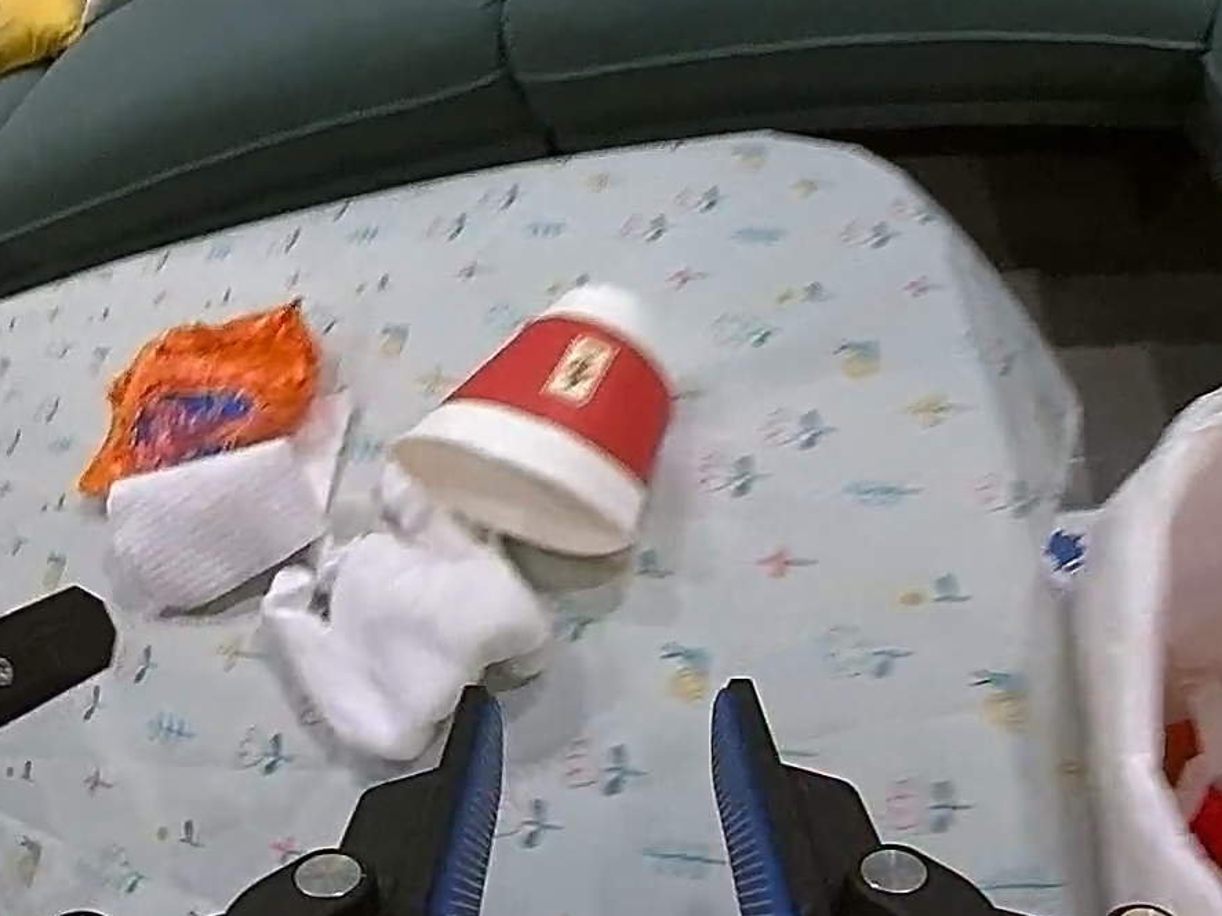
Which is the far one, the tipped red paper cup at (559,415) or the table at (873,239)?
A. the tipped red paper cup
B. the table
B. the table

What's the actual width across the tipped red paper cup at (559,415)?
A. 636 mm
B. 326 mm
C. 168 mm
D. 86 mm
D. 86 mm

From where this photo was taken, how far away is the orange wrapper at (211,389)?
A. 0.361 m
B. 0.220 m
A. 0.361 m

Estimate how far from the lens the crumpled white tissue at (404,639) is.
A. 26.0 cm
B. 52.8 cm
A. 26.0 cm

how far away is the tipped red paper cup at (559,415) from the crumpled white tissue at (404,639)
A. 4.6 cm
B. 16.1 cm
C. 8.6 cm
C. 8.6 cm

